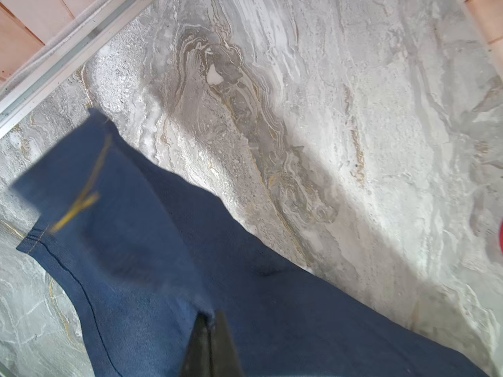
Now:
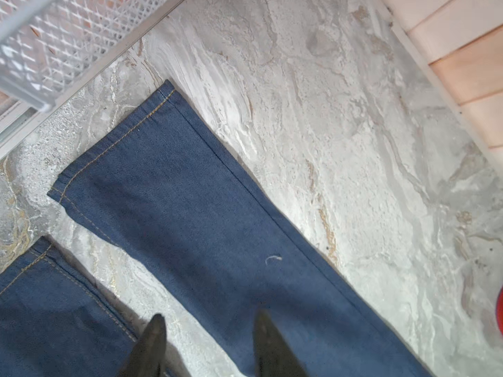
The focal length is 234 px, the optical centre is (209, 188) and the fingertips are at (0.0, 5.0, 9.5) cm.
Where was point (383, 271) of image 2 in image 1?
[404, 189]
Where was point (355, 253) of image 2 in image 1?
[380, 171]
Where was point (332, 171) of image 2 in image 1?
[366, 96]
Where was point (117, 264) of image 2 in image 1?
[176, 167]
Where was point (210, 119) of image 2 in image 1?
[260, 41]
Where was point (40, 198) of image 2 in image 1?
[112, 105]
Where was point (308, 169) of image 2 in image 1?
[344, 92]
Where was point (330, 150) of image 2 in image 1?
[365, 77]
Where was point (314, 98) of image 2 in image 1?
[355, 26]
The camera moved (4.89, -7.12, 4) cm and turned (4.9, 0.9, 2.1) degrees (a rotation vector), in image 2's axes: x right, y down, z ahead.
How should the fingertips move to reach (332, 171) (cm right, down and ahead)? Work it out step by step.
In image 1: (366, 96)
Lens distortion: small, but non-square pixels can throw off triangulation
Depth by eye ≈ 26.2 cm
Right of the camera = (x - centre x) × depth / focal length = (332 - 209) × 26.2 / 234 = 13.8 cm
Down from the camera = (y - centre y) × depth / focal length = (171 - 188) × 26.2 / 234 = -1.9 cm
From the fingertips = (right, down, depth) - fingertips = (13.8, -1.9, 26.2) - (0.0, 5.0, 9.5) = (13.8, -6.9, 16.7) cm
Between the fingers? no
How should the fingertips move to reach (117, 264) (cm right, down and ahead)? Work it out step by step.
In image 1: (176, 167)
Lens distortion: small, but non-square pixels can throw off triangulation
Depth by eye ≈ 23.8 cm
Right of the camera ≈ -9.4 cm
Down from the camera ≈ 7.2 cm
From the fingertips = (right, down, depth) - fingertips = (-9.4, 7.2, 23.8) - (0.0, 5.0, 9.5) = (-9.4, 2.2, 14.3) cm
Between the fingers? no
